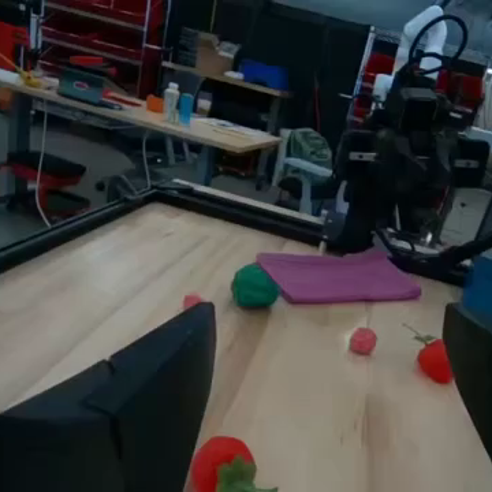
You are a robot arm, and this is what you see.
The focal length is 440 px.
[INFO] lateral correction for the small red fruit near (362, 342): right by 65mm
[INFO] TCP correction for the strawberry near (223, 462): left by 51mm, down by 153mm
[INFO] forward reach from the jaw tips to the strawberry near (223, 462): 107mm
[INFO] fingertip approach distance the small red fruit near (362, 342): 317mm
